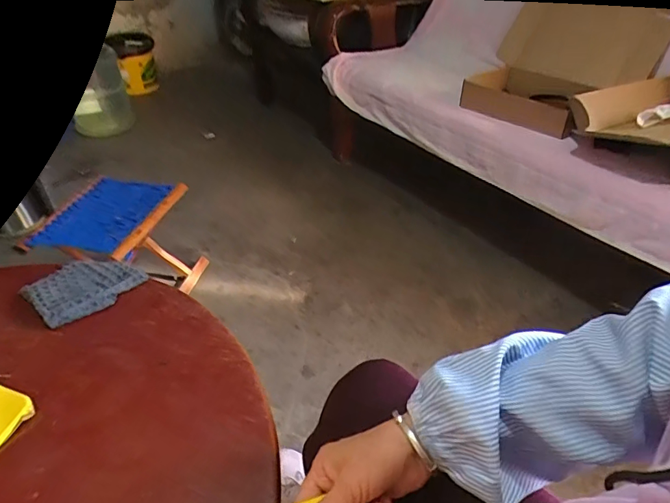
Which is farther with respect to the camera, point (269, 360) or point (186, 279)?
point (186, 279)

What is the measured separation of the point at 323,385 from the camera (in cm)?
113.3

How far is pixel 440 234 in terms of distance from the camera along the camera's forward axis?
5.263ft

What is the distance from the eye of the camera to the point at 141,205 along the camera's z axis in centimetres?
122.5

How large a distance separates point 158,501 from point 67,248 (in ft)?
2.76

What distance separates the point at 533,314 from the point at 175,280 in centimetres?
112.7

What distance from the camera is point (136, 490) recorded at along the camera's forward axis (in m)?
0.46

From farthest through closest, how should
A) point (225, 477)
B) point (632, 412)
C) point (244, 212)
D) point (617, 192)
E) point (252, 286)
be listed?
1. point (244, 212)
2. point (252, 286)
3. point (617, 192)
4. point (225, 477)
5. point (632, 412)

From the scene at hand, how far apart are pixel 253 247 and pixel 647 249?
110.3 centimetres

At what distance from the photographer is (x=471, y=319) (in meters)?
1.40

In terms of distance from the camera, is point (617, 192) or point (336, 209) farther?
point (336, 209)

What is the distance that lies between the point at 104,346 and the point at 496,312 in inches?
45.48

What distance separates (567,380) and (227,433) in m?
0.33

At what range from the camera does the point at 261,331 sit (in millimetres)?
1275

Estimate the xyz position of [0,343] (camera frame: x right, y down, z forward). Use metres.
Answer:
(-0.413, 0.114, 0.602)

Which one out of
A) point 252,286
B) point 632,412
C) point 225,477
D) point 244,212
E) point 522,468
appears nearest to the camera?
point 632,412

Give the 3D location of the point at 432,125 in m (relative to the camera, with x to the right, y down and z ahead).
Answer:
(0.290, -0.371, 1.378)

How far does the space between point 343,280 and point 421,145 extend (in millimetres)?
494

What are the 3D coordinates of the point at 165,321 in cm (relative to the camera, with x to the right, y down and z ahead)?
(-20.9, 8.7, 59.4)

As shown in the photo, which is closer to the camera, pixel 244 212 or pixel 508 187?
pixel 508 187

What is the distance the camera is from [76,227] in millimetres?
1190

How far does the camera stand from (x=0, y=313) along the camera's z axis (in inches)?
25.40

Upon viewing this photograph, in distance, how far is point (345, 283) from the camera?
4.531 ft
